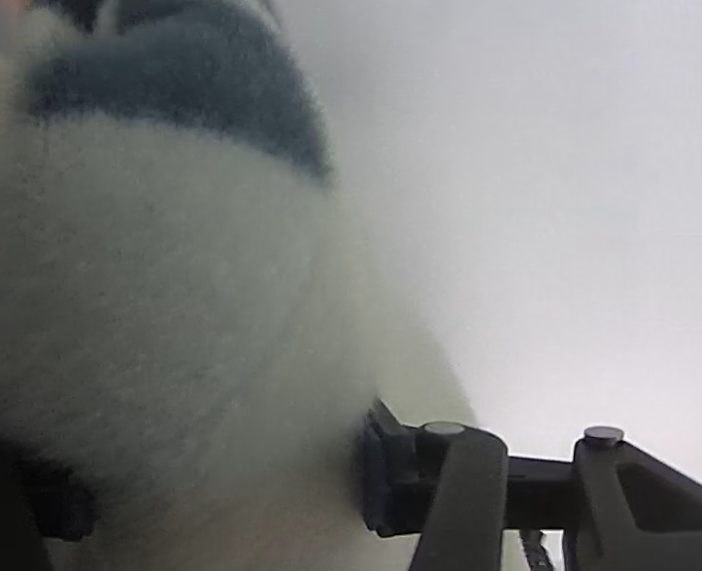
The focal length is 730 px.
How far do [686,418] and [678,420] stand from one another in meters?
0.022

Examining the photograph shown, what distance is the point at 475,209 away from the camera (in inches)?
53.08

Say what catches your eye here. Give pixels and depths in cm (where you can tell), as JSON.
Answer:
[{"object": "white wall", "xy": [670, 5], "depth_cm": 113.8}, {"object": "fluffy white fleece garment", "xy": [136, 257]}]

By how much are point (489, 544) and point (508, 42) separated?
1234 mm

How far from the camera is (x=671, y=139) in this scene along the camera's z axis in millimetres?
1252

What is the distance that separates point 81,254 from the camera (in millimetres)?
91

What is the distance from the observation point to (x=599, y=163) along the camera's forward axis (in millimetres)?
1287

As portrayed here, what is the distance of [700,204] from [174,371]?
1.408 m

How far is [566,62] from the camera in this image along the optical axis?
3.961 ft

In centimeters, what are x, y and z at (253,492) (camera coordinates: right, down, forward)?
(-1.4, 3.2, 11.0)

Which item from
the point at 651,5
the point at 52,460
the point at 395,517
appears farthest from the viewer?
the point at 651,5

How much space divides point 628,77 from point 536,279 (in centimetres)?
42.5

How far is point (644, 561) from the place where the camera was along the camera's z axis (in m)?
0.071

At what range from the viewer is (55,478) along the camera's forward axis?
0.316 ft

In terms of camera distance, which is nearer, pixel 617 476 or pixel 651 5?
pixel 617 476

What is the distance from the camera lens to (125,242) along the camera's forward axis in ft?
0.304

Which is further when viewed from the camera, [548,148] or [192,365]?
[548,148]

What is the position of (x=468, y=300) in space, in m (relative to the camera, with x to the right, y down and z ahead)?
(0.233, 0.031, 1.438)
